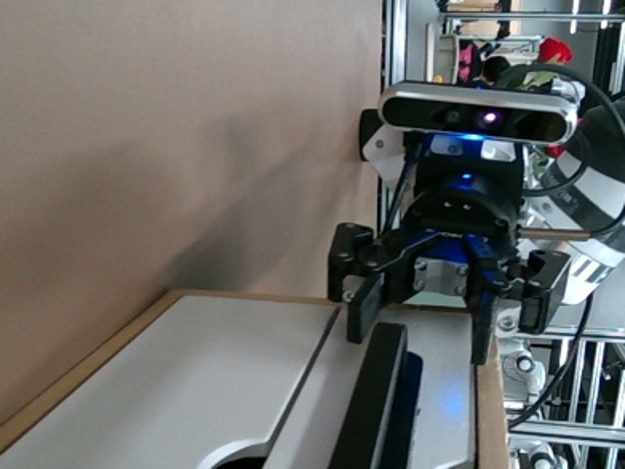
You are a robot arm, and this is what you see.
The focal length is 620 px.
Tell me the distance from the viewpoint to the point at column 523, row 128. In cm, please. 36.4 centimetres
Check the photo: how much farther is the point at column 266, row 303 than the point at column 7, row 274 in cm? 13.5 centimetres
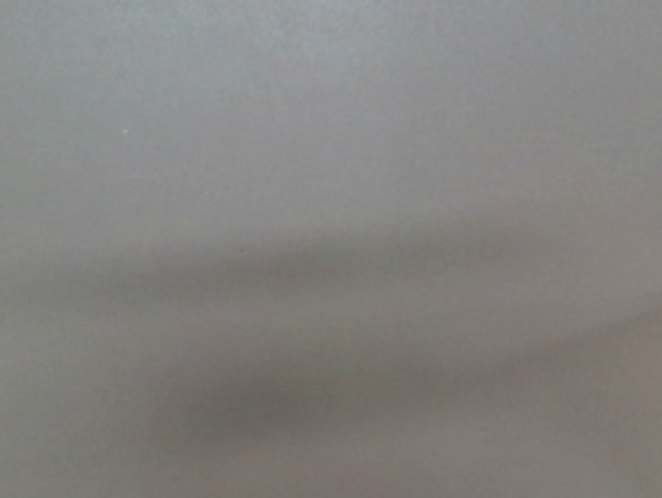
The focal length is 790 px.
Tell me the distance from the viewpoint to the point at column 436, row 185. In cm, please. 54.5 centimetres
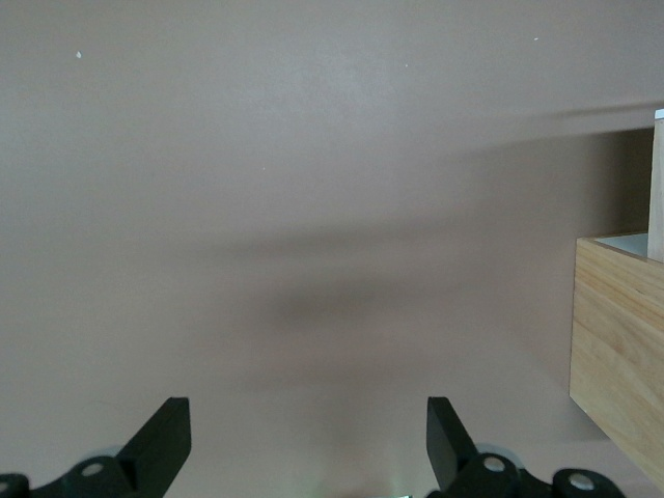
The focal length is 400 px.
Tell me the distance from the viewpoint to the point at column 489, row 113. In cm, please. 51.6 centimetres
